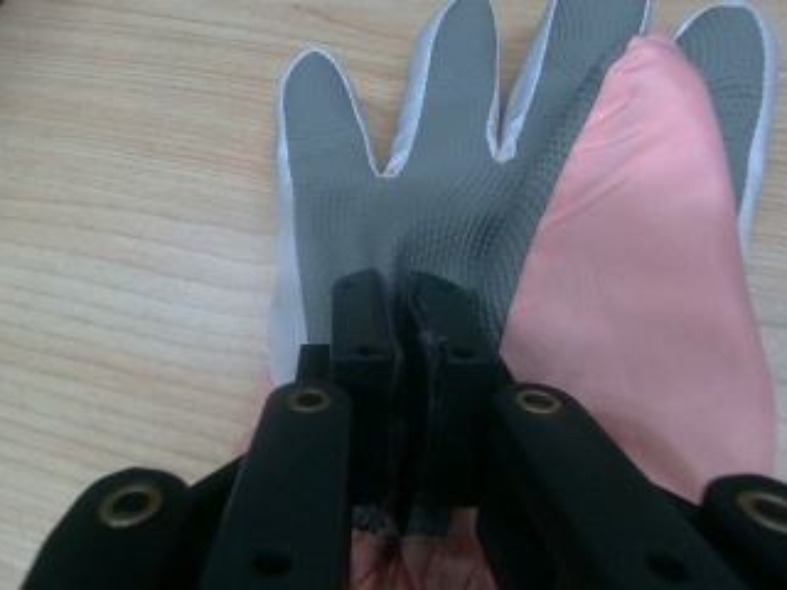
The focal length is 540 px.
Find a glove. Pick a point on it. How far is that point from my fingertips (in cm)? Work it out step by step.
Where the fingertips would meet: at (380, 325), depth ~ 11.2 cm
Glove: at (571, 207), depth ~ 11.8 cm
Ahead = object depth - fingertip depth = 11.8 - 11.2 = 0.6 cm
Right of the fingertips ~ 4.3 cm
Down from the fingertips ~ -2.6 cm
Distance = sqrt(ahead**2 + right**2 + down**2) = sqrt(0.6**2 + 4.3**2 + (-2.6)**2) = 5.1 cm
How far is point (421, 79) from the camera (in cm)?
15.9
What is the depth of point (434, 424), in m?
0.08
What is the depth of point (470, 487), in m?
0.08
